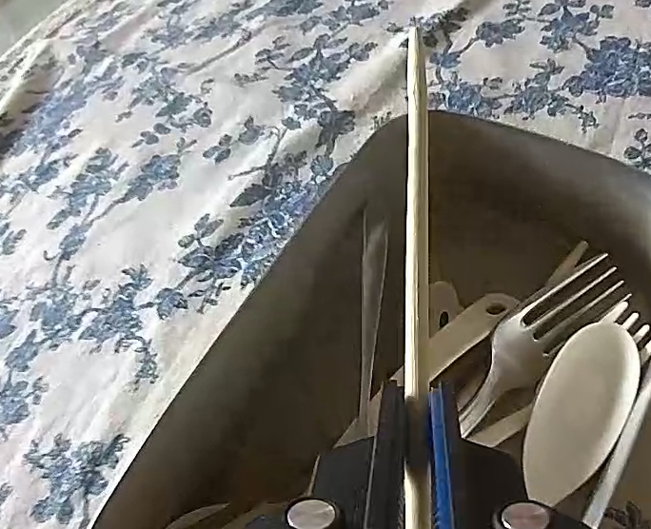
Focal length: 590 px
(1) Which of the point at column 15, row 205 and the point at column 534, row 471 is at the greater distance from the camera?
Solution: The point at column 15, row 205.
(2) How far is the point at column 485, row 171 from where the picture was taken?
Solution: Approx. 22.3 cm.
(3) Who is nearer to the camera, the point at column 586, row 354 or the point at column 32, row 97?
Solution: The point at column 586, row 354.
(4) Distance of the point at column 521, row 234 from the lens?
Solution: Approx. 23.2 cm.
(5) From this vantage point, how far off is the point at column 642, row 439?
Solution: Approx. 17.9 cm.
